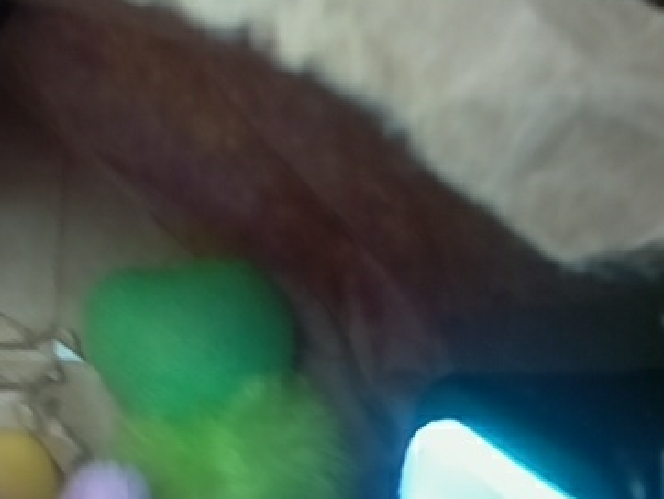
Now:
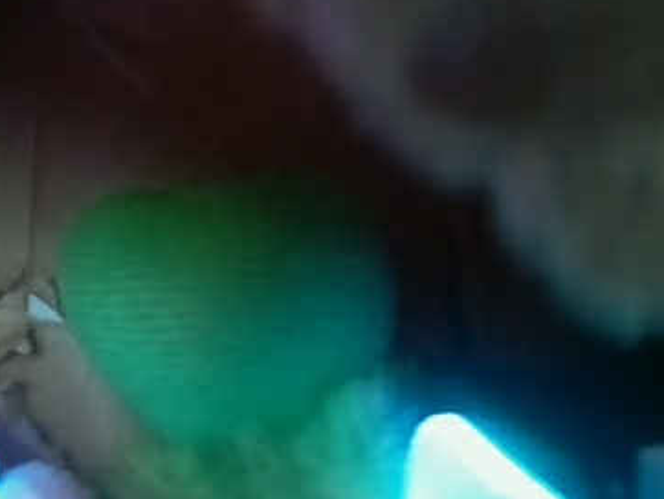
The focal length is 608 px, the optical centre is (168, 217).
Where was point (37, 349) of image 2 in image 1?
[63, 378]
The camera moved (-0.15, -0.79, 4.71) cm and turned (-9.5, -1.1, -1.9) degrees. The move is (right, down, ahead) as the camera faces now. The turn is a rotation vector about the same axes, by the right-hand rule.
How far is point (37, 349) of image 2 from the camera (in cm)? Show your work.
In image 1: (63, 378)
Lens distortion: small
With the camera's turn undone = (63, 378) rotated by (9.5, 1.1, 1.9) degrees = (74, 270)
Parallax in y = 270 - 349 = -79 px
Pixels from centre = 270 - 217 = 53 px
Depth = (focal length * move down - pixels from centre * move ahead) / parallax = (608 * (-0.79) - 53 * 4.71) / (-79) = (-480.32 - 249.63) / (-79) = -729.95 / (-79) = 9.2 cm
